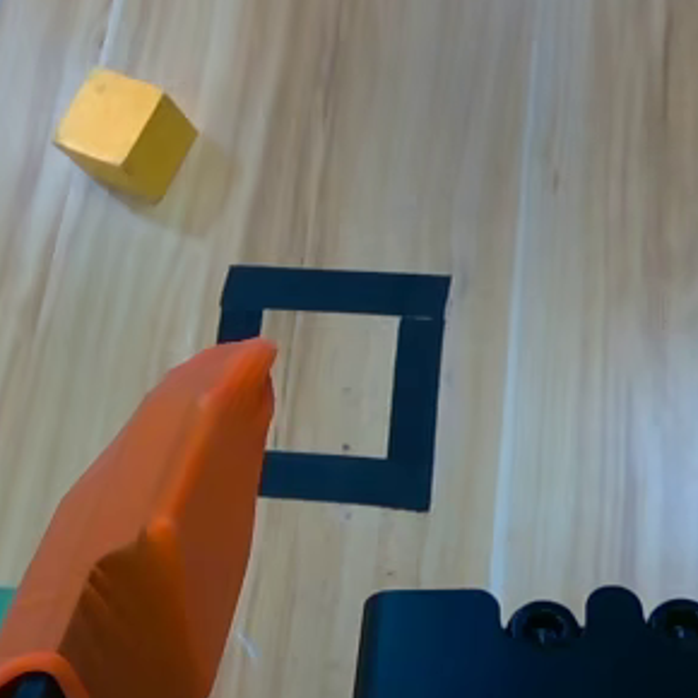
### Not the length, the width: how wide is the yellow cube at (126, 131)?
5.2cm

